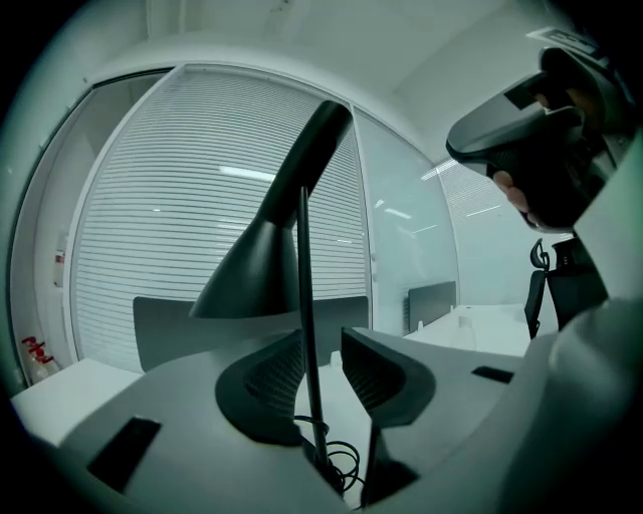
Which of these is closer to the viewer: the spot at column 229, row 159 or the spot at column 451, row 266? the spot at column 229, row 159
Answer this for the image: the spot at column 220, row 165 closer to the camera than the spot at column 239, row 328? no
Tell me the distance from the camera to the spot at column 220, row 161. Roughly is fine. 44 cm
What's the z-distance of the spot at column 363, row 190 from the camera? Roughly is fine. 73 cm
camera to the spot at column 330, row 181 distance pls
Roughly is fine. 65 cm
